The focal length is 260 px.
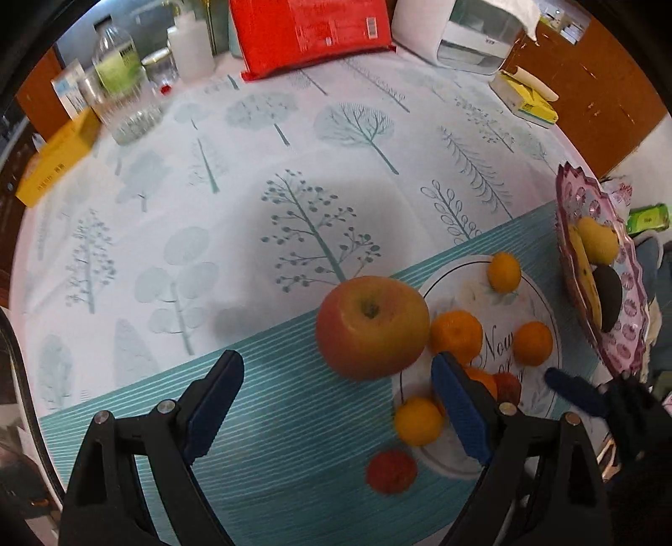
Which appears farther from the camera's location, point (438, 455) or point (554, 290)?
point (554, 290)

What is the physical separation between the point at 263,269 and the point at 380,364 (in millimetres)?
112

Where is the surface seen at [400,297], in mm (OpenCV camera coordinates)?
(35, 7, 135)

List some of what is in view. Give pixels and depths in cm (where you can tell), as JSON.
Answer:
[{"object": "teal mat", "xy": [269, 424], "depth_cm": 15.6}, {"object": "yellow-white box", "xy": [525, 99]}, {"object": "yellow box", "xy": [57, 162]}, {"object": "tree-print tablecloth", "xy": [261, 168], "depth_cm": 21.7}, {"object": "pink scalloped plate", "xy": [626, 328]}, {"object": "large red-yellow apple", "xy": [372, 326], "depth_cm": 12.7}]

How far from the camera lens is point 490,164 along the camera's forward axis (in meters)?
0.26

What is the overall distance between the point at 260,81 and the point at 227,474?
17.47 inches

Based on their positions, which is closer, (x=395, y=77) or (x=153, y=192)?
(x=153, y=192)

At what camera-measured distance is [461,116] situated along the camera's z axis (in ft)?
0.93

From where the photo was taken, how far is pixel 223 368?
97 mm

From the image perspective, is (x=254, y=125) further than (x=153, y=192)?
Yes

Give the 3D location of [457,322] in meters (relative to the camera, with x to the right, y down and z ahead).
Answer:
(0.082, 0.025, 0.158)

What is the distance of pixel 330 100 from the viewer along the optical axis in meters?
0.26

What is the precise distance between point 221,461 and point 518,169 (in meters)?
0.46

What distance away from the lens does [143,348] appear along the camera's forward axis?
0.16 metres

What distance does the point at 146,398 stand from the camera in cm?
14.8

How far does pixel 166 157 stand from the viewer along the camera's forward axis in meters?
0.21

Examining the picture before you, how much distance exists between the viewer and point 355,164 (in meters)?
0.23

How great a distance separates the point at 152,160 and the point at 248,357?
0.24 meters
